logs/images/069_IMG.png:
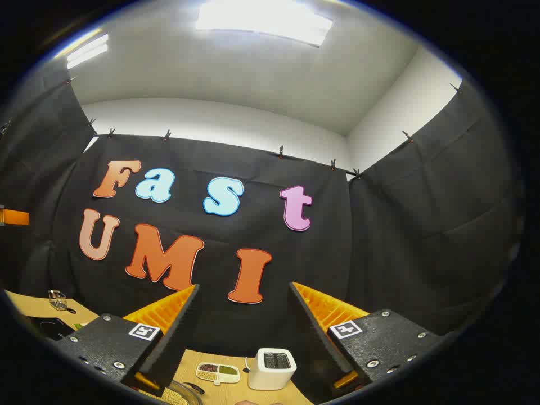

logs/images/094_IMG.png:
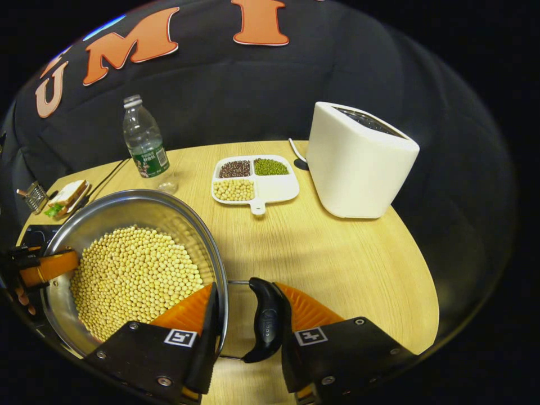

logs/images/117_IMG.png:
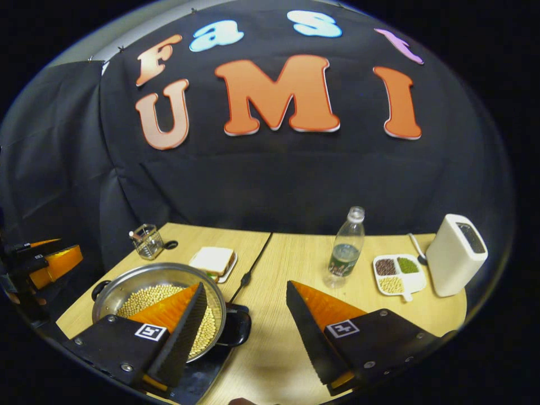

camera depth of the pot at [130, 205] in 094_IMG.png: 18 cm
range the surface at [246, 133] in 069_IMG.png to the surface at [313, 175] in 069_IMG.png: 118 cm
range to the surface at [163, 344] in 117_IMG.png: 5 cm
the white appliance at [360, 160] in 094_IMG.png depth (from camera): 22 cm
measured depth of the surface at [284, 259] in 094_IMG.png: 25 cm
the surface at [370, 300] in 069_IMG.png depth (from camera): 66 cm
